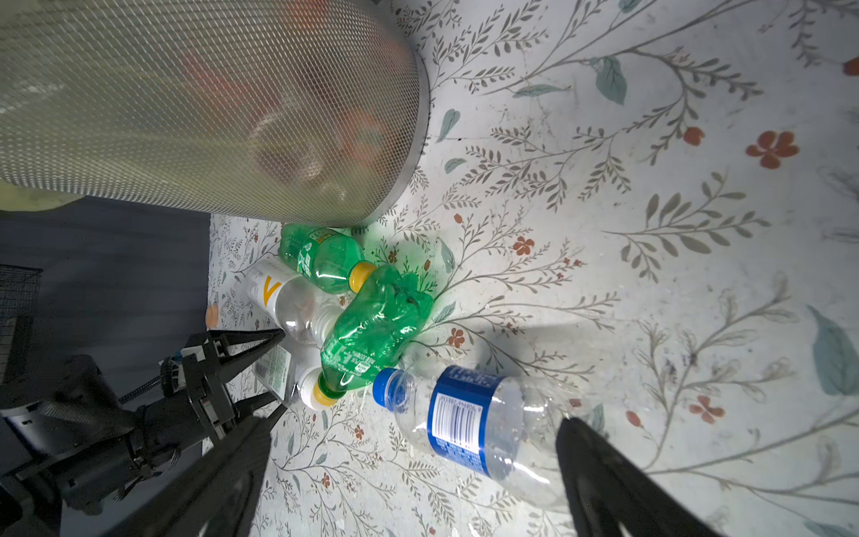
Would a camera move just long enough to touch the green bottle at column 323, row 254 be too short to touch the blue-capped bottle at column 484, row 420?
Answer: no
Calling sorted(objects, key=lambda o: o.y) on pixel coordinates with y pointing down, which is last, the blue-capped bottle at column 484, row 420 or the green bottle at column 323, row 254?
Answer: the blue-capped bottle
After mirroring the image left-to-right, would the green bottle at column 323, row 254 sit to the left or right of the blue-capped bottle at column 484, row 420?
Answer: right
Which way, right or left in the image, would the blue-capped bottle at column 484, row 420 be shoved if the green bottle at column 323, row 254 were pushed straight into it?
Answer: right
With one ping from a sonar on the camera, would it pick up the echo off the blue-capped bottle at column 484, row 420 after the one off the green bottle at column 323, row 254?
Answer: no
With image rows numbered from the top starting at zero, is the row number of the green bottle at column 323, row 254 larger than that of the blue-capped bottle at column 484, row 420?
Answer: no
